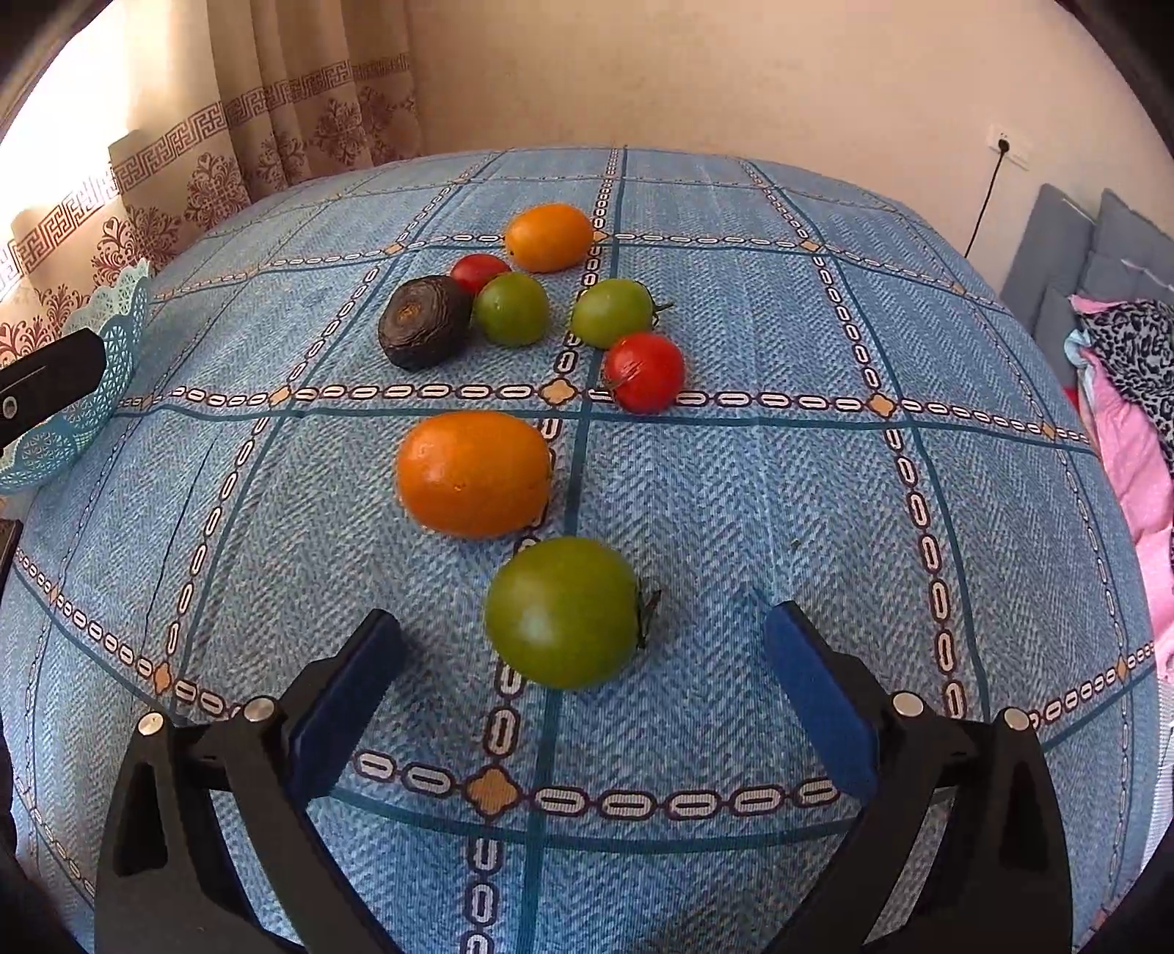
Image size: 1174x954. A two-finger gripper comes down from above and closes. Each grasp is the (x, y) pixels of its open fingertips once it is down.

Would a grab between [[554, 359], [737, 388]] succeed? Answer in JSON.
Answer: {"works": true}

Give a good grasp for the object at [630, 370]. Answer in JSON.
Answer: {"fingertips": [[541, 364], [748, 400]]}

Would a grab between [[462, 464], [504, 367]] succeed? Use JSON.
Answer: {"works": false, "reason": "misses"}

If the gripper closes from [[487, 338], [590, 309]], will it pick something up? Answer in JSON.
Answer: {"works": false, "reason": "blocked"}

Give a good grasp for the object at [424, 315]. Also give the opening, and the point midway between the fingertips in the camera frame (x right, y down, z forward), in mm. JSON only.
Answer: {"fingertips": [[374, 382], [528, 272]], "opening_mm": 88, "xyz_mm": [-52, -68, 174]}

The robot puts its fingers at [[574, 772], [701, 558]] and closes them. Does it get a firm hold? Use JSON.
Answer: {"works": false, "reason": "slips"}

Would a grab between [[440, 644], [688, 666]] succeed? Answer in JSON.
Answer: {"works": true}

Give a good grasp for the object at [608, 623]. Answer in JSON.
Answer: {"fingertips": [[451, 658], [678, 591]]}

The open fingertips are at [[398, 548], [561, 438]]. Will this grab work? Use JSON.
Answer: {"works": true}

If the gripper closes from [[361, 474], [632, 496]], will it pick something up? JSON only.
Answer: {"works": true}

